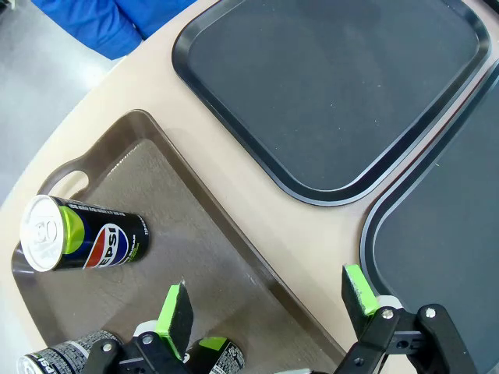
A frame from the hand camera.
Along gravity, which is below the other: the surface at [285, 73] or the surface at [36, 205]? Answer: The surface at [285, 73].
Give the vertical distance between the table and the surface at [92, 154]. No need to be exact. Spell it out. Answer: Two centimetres.
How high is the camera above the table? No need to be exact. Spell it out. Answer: Twenty-four centimetres.
